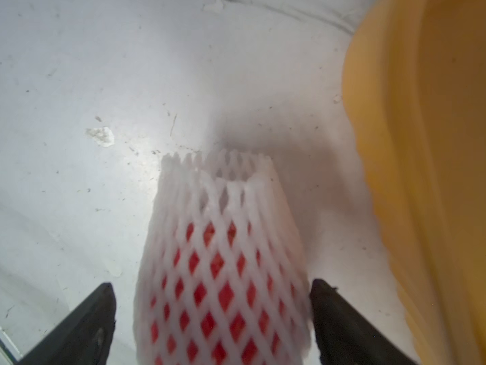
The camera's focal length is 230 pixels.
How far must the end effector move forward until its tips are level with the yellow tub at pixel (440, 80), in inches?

1.9

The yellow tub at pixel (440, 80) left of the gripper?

No.

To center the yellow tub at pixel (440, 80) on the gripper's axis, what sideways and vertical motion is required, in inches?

4.1 right; 2.9 up

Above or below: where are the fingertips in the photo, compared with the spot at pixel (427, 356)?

Above.

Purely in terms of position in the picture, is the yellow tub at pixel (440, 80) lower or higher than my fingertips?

Higher.

